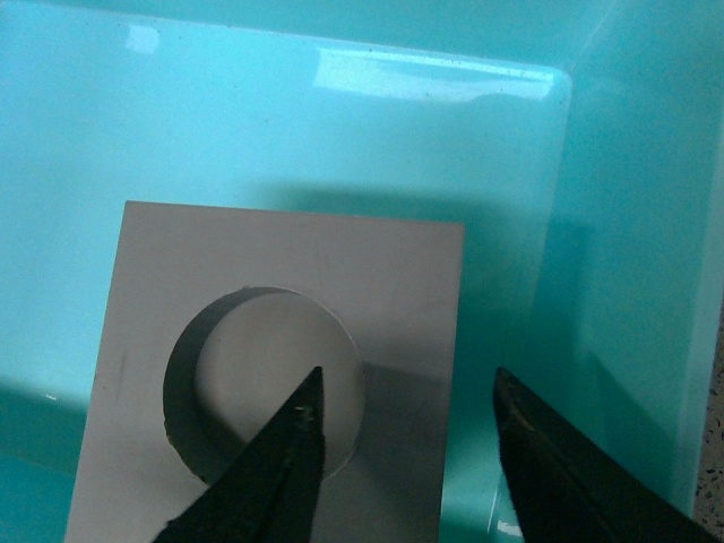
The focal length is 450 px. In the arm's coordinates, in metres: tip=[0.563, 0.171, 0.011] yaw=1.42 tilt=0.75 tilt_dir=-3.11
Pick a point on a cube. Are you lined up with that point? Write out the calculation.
Cube: pixel (273, 339)
Going straight down, the gripper lands at: (399, 377)
Gap right in the picture ≈ -0.033 m
Gap up in the picture ≈ 0.009 m
Picture right, in the arm's axes = (cos(yaw), sin(yaw)) = (cos(1.42), sin(1.42)) = (0.150, 0.989)
Picture up, in the arm's axes = (-sin(yaw), cos(yaw)) = (-0.989, 0.150)
Move = gap right × picture right + gap up × picture up = -0.033 × (0.150, 0.989) + 0.009 × (-0.989, 0.150) = (-0.014, -0.031) m
New position = tip + move = (0.563, 0.171) + (-0.014, -0.031) = (0.549, 0.140) m
Distance to move = √((-0.014)² + (-0.031)²) = 0.034 m
Lined up (within 0.02 m)? 0.034 ≥ 0.02, so no
